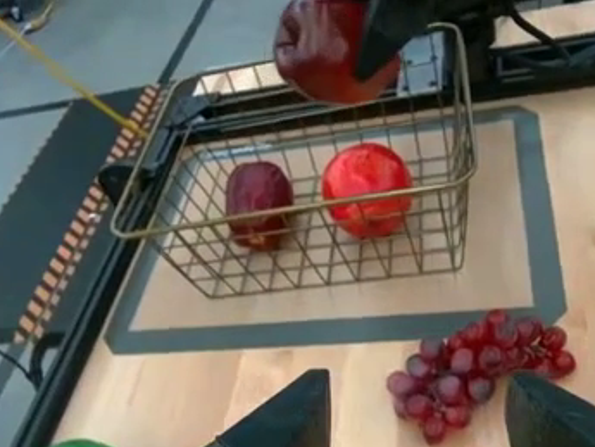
1. The red round toy apple at [364, 171] right of the gripper? Return a boolean.
false
2. Along the line the hand is pointing, how far ahead of the fingertips does the red round toy apple at [364, 171] lie, in centimetres?
37.9 cm
3. From the tips of the fingers, how far is it to the dark red apple at [256, 188], in centimetres?
43.9 cm
